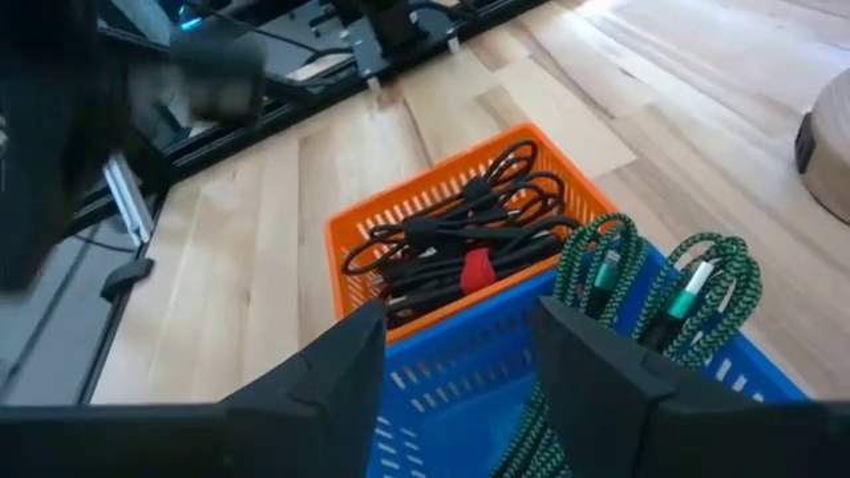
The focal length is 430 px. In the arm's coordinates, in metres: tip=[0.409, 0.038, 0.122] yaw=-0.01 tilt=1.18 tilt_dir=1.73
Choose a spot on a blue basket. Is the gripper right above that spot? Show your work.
Blue basket: at (452, 385)
Where the gripper would land: (537, 448)
Offset right in the picture ≈ -0.040 m
Offset up in the picture ≈ 0.042 m
Picture right, in the arm's axes = (cos(yaw), sin(yaw)) = (cos(-0.01), sin(-0.01)) = (1.000, -0.010)
Picture up, in the arm's axes = (-sin(yaw), cos(yaw)) = (0.010, 1.000)
Move = offset right × picture right + offset up × picture up = -0.040 × (1.000, -0.010) + 0.042 × (0.010, 1.000) = (-0.040, 0.042) m
Target = tip + move = (0.409, 0.038) + (-0.040, 0.042) = (0.369, 0.080) m
Length of the move = √((-0.040)² + 0.042²) = 0.058 m
Lined up (within 0.02 m)? 0.058 ≥ 0.02, so no
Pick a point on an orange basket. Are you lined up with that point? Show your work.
Orange basket: at (397, 199)
Where the gripper would land: (537, 448)
Offset right in the picture ≈ -0.061 m
Offset up in the picture ≈ 0.161 m
Picture right, in the arm's axes = (cos(yaw), sin(yaw)) = (cos(-0.01), sin(-0.01)) = (1.000, -0.010)
Picture up, in the arm's axes = (-sin(yaw), cos(yaw)) = (0.010, 1.000)
Move = offset right × picture right + offset up × picture up = -0.061 × (1.000, -0.010) + 0.161 × (0.010, 1.000) = (-0.059, 0.162) m
Target = tip + move = (0.409, 0.038) + (-0.059, 0.162) = (0.350, 0.200) m
Length of the move = √((-0.059)² + 0.162²) = 0.172 m
Lined up (within 0.02 m)? 0.172 ≥ 0.02, so no
